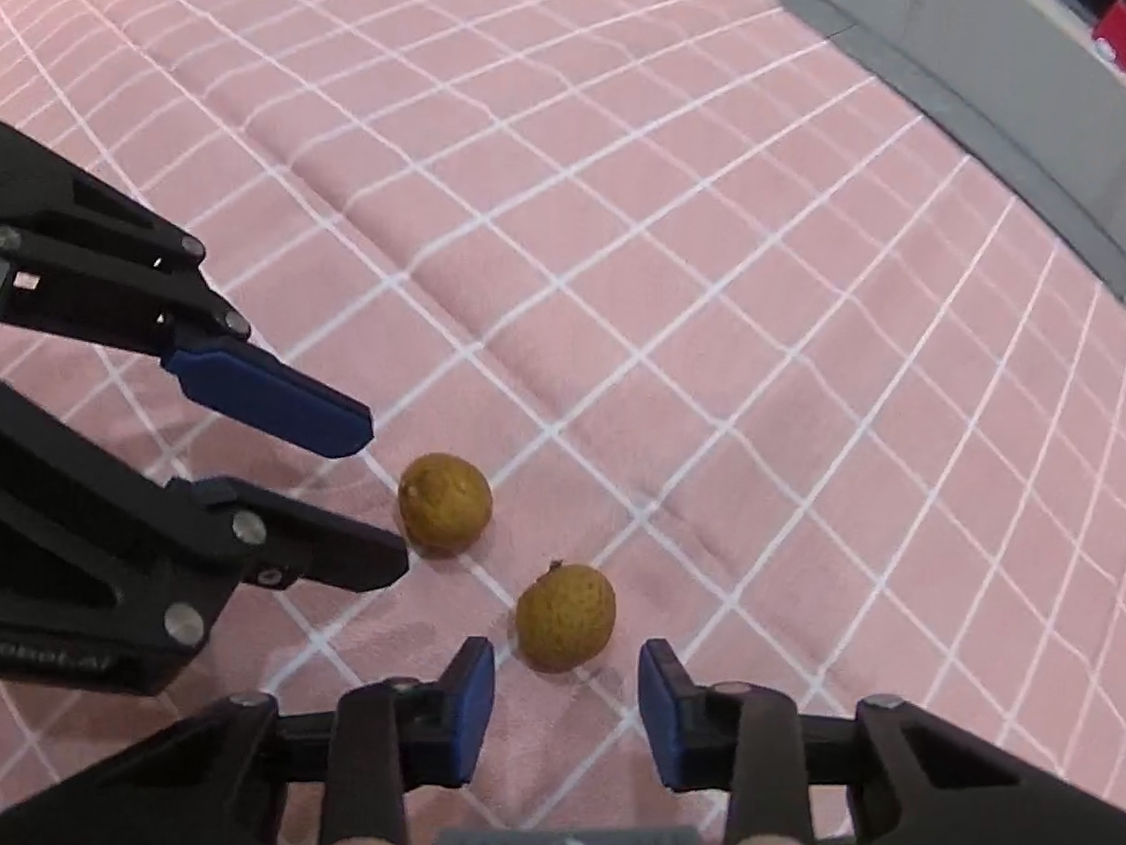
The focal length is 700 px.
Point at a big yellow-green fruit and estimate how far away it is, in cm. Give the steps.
Pixel: (566, 612)
Endpoints: (565, 564), (565, 670)
Size in the image = 670 − 564 = 106 px
Real size ≈ 2.8 cm
Distance from the camera = focal length × real size ÷ size in the image = 700 × 2.8 ÷ 106 = 18.5 cm
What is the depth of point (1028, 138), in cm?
110.4
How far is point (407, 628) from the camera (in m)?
0.190
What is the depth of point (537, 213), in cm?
25.4
